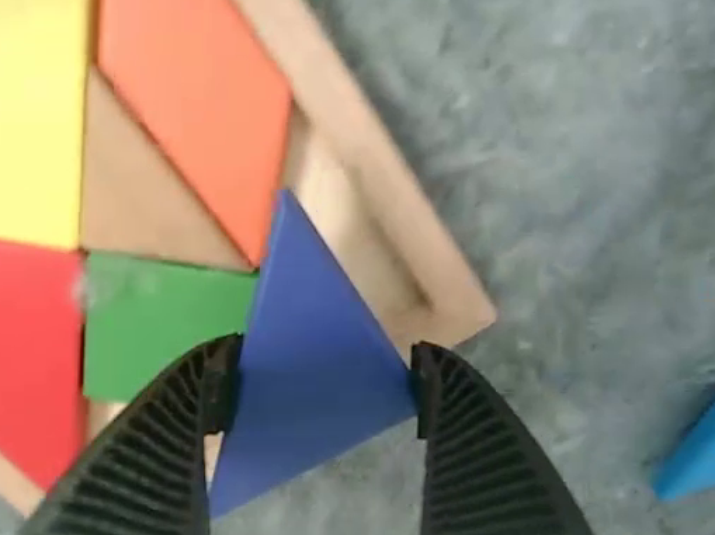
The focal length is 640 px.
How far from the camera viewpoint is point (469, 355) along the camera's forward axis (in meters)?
0.158

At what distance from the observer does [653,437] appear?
0.172 metres

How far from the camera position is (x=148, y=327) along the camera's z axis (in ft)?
0.465

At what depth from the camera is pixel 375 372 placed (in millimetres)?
128

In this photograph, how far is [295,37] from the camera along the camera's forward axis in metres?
0.122

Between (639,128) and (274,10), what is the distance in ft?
0.263

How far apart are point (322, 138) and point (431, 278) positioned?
0.130 feet

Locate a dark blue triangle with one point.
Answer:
(309, 368)

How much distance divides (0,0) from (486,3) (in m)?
0.094

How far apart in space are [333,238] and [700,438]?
10.8 cm

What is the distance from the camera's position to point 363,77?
13.0 cm

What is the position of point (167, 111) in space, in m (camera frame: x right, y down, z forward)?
(-0.038, -0.031, 0.127)

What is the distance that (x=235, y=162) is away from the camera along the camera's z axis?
131mm

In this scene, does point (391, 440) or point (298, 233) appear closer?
point (298, 233)

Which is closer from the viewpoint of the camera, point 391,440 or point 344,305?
point 344,305

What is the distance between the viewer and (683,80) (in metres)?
0.135

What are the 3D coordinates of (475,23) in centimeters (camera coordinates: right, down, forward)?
(2.3, -4.9, 12.7)
